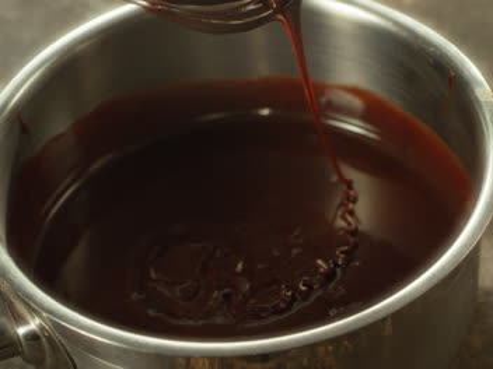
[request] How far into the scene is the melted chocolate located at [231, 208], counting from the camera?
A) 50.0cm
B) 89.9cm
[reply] A
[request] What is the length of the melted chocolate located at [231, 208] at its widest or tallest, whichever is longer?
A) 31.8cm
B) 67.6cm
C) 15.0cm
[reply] C
